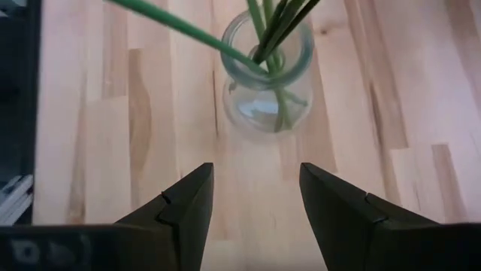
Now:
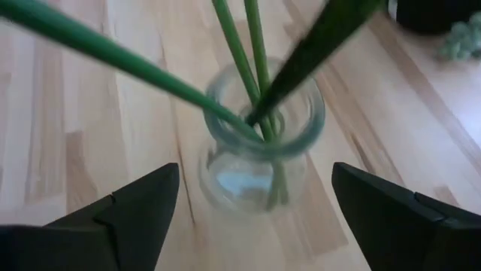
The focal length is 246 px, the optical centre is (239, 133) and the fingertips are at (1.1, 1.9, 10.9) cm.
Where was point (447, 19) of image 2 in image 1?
out of view
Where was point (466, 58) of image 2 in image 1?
out of view
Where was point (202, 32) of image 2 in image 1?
out of view
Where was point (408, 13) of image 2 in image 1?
out of view
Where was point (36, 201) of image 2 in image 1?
[109, 98]
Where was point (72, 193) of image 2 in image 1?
[132, 96]
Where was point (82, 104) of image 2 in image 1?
[141, 28]
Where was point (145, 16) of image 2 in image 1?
out of view
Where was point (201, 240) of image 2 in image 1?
[221, 149]
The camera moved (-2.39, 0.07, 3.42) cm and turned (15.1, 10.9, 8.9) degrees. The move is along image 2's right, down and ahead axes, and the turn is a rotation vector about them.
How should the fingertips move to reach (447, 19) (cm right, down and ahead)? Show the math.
Same point in image 1: out of view, so can't triangulate
Estimated depth ≈ 20.9 cm
Right of the camera ≈ 17.9 cm
Down from the camera ≈ -9.8 cm
Offset = (right, down, depth) - fingertips = (17.9, -9.8, 20.9) - (1.1, 1.9, 10.9) = (16.8, -11.7, 10.0) cm
Between the fingers? no
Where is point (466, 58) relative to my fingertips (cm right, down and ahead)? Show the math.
Same point in image 1: out of view, so can't triangulate
Estimated depth ≈ 21.1 cm
Right of the camera ≈ 19.7 cm
Down from the camera ≈ -6.5 cm
Offset = (right, down, depth) - fingertips = (19.7, -6.5, 21.1) - (1.1, 1.9, 10.9) = (18.6, -8.4, 10.2) cm
Between the fingers? no
